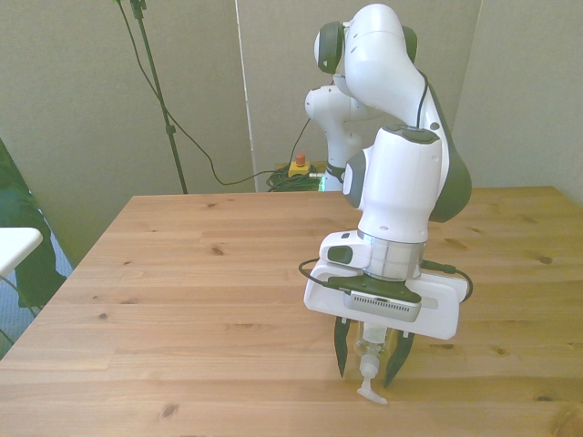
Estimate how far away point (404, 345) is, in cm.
47.4
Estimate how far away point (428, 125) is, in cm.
55.2
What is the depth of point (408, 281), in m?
0.447
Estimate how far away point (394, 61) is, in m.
0.572
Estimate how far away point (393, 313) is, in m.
0.461
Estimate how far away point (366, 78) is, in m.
0.585
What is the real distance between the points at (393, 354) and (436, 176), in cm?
24.5
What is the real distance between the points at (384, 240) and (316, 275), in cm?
10.6
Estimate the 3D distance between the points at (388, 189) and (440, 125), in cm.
21.6
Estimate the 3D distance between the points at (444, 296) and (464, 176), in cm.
16.9
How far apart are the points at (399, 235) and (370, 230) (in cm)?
3.4
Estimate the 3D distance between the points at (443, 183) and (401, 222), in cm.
12.1
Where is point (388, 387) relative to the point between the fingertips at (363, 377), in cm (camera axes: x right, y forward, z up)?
3.1, -1.9, -0.5
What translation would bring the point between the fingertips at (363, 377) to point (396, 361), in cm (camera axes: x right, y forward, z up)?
3.9, -3.1, 3.5
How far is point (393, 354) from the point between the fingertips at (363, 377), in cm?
6.5
